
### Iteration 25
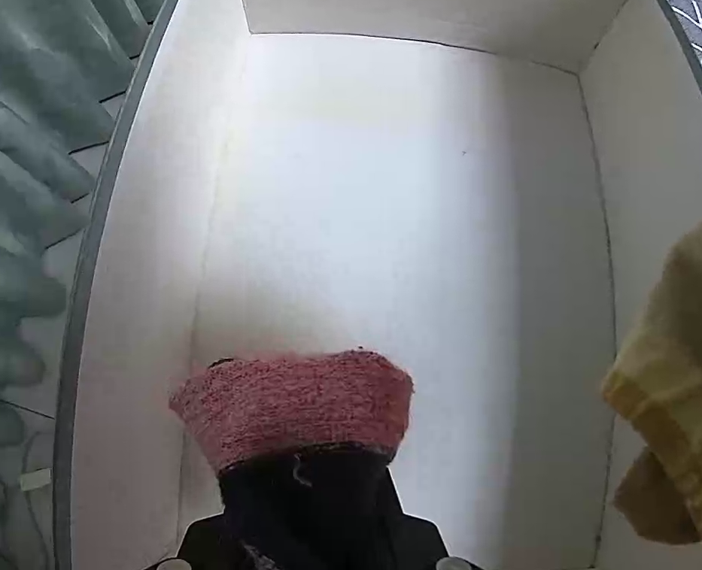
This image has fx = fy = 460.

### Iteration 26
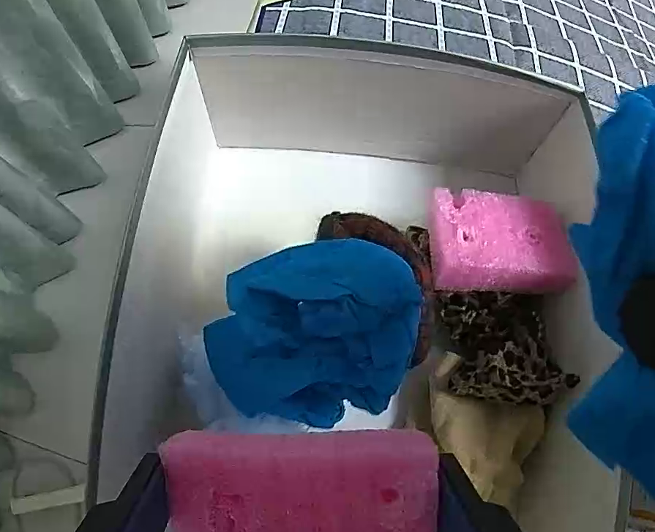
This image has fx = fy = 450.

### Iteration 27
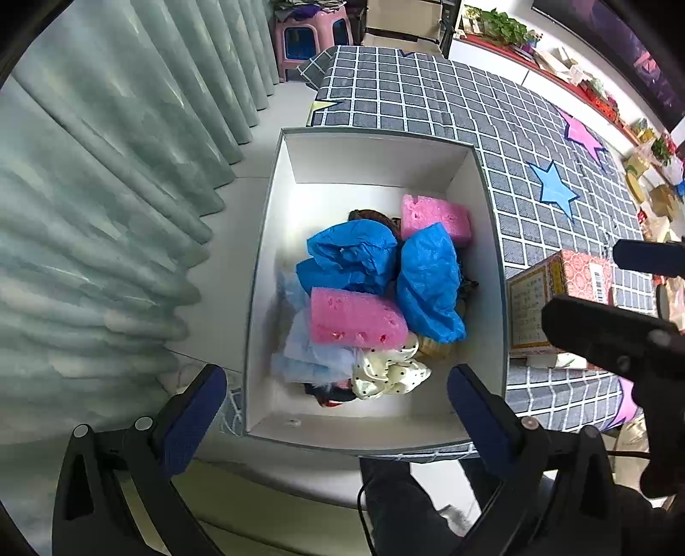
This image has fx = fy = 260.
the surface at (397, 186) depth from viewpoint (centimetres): 31
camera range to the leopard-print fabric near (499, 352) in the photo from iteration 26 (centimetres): 21
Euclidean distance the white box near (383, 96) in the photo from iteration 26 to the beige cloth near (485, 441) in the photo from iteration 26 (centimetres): 18
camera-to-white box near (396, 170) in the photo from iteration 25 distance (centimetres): 22
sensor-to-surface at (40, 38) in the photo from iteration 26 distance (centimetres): 60
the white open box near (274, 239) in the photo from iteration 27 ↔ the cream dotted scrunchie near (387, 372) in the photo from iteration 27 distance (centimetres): 16
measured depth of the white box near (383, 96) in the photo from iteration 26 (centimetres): 23
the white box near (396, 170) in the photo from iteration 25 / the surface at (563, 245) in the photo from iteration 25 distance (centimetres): 9
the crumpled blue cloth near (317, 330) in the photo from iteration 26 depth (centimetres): 15
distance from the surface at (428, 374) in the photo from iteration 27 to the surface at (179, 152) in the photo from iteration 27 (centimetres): 85
